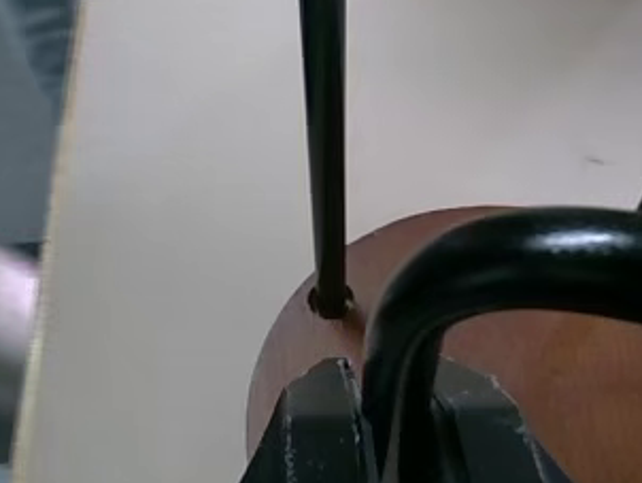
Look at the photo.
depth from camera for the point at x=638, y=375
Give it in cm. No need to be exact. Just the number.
16
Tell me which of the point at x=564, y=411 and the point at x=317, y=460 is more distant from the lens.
point at x=564, y=411
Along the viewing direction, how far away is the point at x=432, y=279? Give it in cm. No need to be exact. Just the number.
6
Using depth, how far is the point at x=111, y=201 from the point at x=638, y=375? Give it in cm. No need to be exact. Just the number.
13
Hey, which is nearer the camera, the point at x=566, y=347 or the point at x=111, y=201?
point at x=566, y=347
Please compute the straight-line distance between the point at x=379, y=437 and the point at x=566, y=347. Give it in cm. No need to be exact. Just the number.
9
